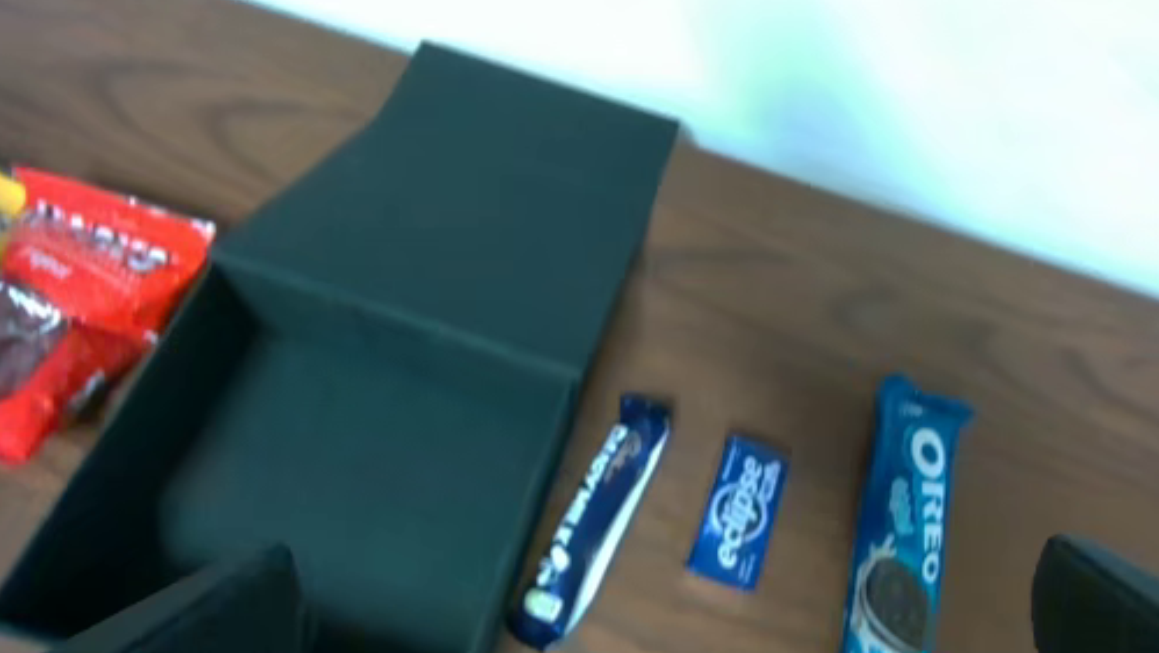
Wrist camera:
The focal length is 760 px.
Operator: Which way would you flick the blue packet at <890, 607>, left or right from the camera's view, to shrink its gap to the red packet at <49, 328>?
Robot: left
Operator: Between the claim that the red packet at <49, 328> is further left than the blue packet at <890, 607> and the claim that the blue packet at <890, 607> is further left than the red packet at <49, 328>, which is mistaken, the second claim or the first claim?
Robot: the second claim
